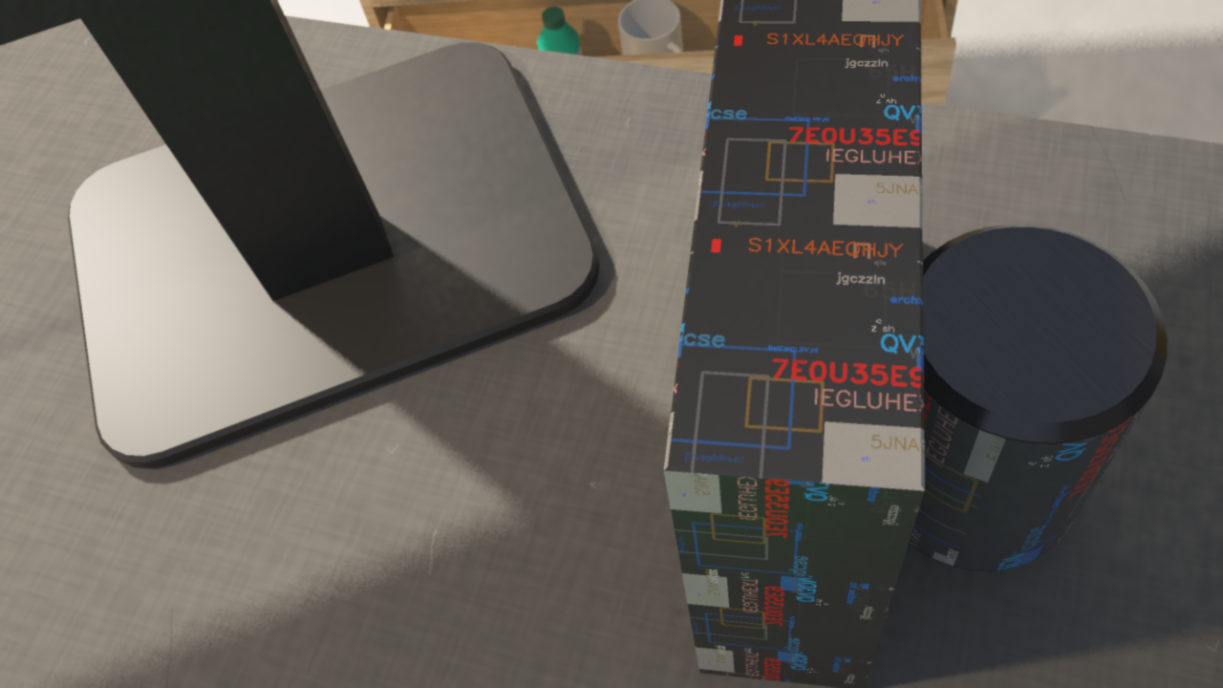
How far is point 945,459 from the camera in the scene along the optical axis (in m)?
0.332

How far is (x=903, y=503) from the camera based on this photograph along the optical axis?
9.50 inches

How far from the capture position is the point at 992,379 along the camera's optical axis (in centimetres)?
31.0

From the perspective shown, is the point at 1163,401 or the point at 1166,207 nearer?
the point at 1163,401

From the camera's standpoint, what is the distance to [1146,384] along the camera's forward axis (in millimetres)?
305

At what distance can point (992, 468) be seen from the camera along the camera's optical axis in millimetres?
322

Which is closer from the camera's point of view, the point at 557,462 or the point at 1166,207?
the point at 557,462

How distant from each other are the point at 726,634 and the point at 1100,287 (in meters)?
0.150

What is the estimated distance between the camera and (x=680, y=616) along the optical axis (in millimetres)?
397

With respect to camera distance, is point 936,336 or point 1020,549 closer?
point 936,336

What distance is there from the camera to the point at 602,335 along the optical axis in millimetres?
462

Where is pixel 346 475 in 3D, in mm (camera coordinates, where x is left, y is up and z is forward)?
(105, -52, 442)

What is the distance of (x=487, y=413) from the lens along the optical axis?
0.449 m

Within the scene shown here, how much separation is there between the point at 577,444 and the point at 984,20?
1610 millimetres

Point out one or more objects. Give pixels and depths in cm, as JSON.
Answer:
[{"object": "can", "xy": [1026, 387], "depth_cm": 30.7}]

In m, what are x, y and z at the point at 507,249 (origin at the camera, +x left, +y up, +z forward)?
(0.045, 0.040, 0.478)

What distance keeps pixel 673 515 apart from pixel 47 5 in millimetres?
269

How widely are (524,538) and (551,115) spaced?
213mm
